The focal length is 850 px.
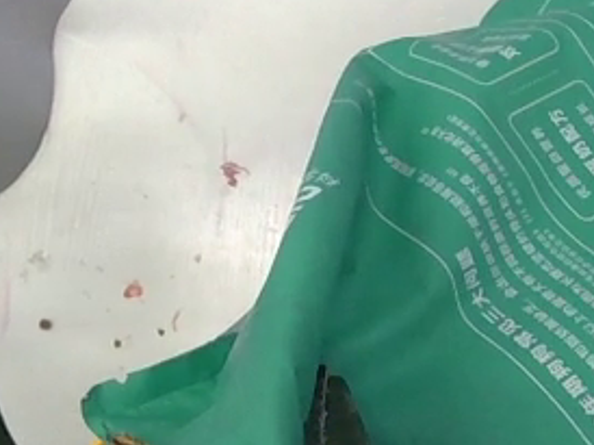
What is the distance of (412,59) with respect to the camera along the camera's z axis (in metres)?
0.210

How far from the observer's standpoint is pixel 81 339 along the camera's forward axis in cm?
52.5

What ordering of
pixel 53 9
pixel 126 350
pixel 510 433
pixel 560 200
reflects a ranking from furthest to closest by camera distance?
pixel 53 9 > pixel 126 350 > pixel 560 200 > pixel 510 433

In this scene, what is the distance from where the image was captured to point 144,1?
1.791ft

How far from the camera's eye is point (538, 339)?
176mm

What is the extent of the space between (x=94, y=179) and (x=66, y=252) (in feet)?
0.162

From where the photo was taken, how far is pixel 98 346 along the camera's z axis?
1.704 feet

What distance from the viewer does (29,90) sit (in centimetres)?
55.1

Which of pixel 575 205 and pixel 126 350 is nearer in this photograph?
pixel 575 205

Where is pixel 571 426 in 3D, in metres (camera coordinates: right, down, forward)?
(0.055, 0.041, 0.166)

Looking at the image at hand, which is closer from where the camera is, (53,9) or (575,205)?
(575,205)

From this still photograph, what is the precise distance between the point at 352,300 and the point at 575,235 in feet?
0.206

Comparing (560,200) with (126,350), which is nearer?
(560,200)

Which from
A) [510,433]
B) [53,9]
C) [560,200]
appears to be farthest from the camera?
[53,9]

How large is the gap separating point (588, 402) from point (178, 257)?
36.2cm

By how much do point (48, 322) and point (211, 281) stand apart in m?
0.116

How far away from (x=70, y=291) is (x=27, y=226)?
0.181 feet

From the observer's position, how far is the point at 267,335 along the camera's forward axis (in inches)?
5.16

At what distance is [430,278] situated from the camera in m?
0.173

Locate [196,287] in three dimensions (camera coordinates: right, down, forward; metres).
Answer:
(-0.058, 0.039, 0.499)

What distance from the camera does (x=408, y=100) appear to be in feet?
0.647

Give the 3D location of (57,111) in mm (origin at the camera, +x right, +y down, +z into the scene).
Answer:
(-152, -69, 559)

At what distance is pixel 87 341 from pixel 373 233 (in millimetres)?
386
